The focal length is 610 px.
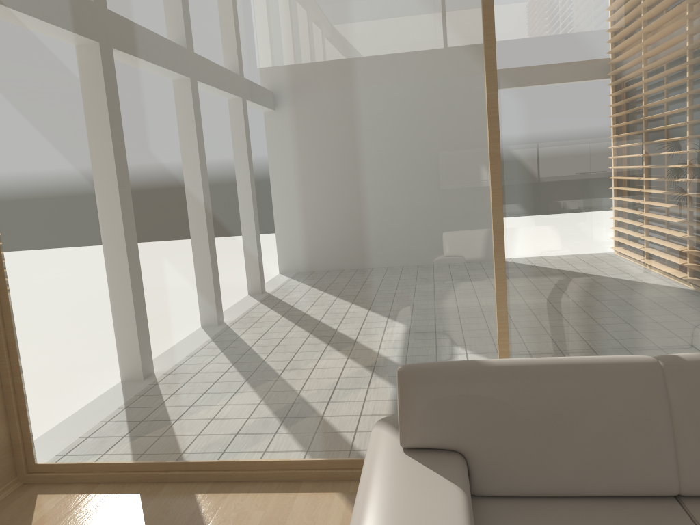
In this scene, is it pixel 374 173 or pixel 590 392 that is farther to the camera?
pixel 374 173

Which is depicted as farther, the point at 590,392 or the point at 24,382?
the point at 24,382

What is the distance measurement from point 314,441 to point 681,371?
5.85ft

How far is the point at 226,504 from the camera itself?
2951mm

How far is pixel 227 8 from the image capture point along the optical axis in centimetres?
285

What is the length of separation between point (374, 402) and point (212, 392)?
84cm

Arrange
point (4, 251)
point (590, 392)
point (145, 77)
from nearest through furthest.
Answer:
1. point (590, 392)
2. point (145, 77)
3. point (4, 251)

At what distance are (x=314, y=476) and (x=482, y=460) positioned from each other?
133cm

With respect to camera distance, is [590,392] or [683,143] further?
[683,143]

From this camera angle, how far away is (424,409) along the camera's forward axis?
6.86 ft

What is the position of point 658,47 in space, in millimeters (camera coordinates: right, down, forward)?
(1329, -926, 2610)

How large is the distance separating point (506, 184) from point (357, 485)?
64.8 inches

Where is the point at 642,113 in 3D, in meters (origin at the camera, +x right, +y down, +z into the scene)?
(1.28, -0.65, 2.66)

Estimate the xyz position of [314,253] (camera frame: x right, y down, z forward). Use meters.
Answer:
(-0.18, -0.05, 2.97)

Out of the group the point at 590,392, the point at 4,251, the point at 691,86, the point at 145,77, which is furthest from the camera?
the point at 4,251

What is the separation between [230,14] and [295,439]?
83.5 inches

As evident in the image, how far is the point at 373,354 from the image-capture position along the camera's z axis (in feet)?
9.86

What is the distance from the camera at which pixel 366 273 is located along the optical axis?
9.68 feet

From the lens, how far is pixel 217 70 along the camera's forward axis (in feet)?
9.50

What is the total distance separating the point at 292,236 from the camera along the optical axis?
297 centimetres

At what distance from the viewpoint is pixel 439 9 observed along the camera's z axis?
2727mm

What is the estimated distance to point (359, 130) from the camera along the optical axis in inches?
112

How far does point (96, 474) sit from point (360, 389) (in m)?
1.54
